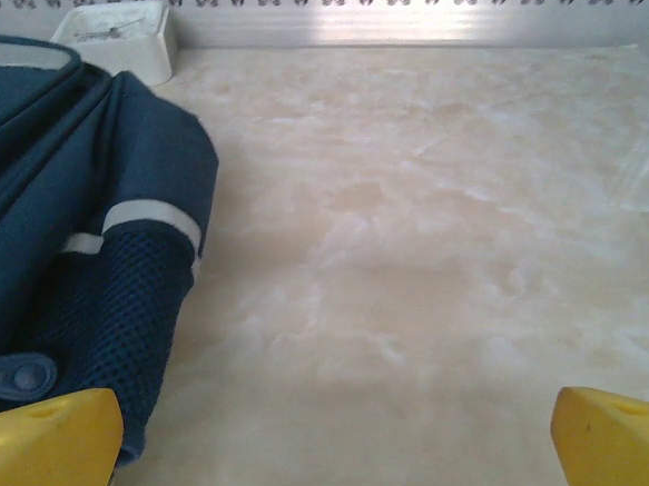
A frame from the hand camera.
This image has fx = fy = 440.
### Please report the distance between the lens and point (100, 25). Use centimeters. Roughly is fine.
38 cm

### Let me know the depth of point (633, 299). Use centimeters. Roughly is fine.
20 cm

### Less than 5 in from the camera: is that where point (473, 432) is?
no

